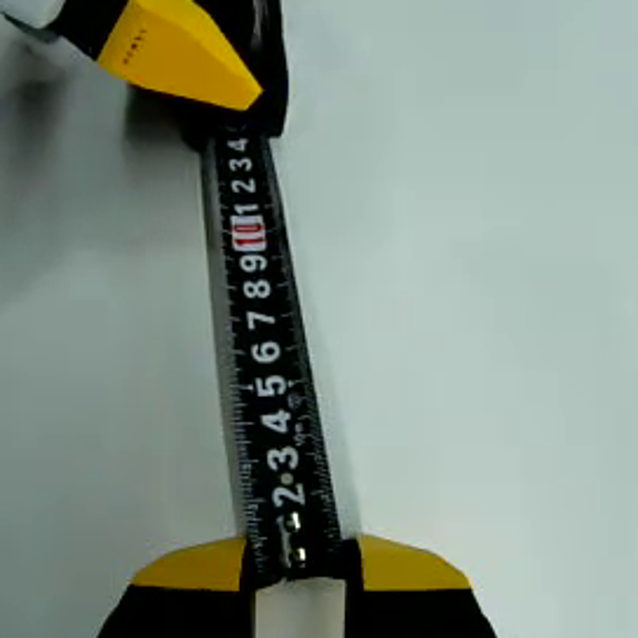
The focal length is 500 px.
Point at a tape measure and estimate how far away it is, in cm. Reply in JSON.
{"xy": [273, 411], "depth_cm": 11.9}
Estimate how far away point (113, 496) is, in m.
0.13
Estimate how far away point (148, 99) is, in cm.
19.3
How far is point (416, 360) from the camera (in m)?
0.14
